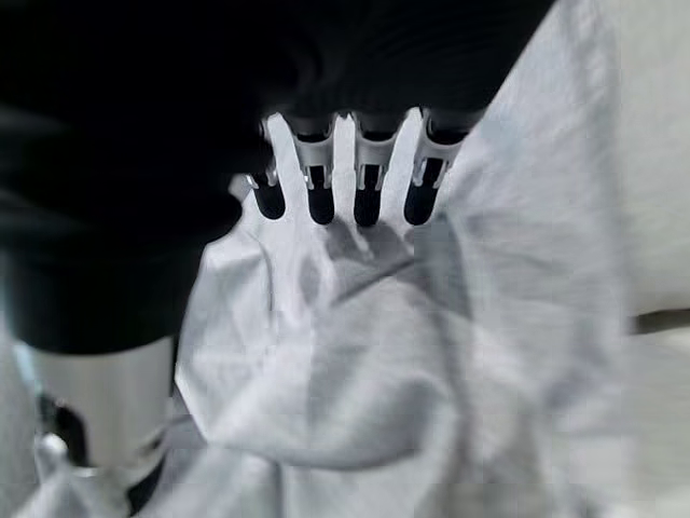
depth of pixel column 490, row 51
(in mm) 92
How far does the camera sit from pixel column 354, row 17? (in mm) 74
Give me the depth of pixel column 326, row 29. (in mm) 74
Estimate the camera's range to pixel column 157, row 462. (in mm) 125
delta depth pixel column 76, row 453 vs pixel column 406, row 42? (in mm) 21
Estimate the distance between the camera and pixel column 95, row 499. (in mm) 110
Estimate the true distance between pixel column 157, row 462 and pixel column 326, row 29. (in mm) 145
